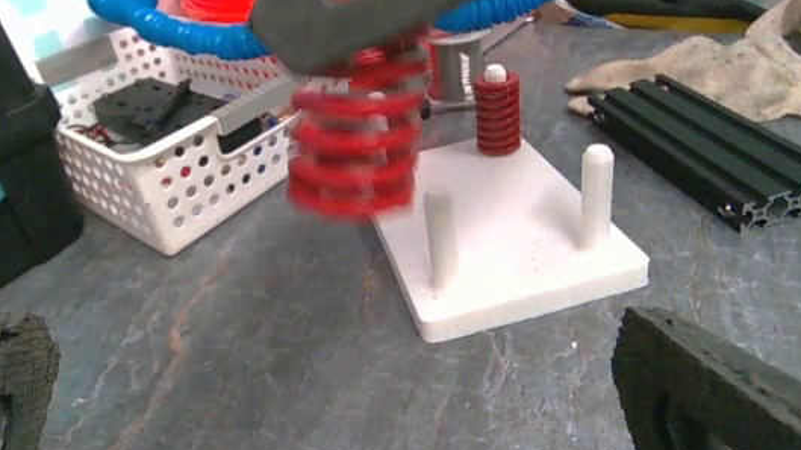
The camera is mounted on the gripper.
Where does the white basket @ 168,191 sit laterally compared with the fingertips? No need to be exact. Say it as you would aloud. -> Eleven centimetres to the left
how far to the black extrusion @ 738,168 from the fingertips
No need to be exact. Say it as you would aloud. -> Thirty-three centimetres
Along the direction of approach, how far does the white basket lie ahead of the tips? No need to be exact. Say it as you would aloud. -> Twenty-six centimetres
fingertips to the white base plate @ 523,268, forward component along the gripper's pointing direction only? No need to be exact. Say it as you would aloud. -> Eighteen centimetres
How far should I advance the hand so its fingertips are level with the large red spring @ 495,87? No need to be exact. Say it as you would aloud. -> Thirty centimetres
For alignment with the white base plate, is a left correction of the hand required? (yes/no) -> No
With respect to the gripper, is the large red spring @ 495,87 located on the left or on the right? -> Right
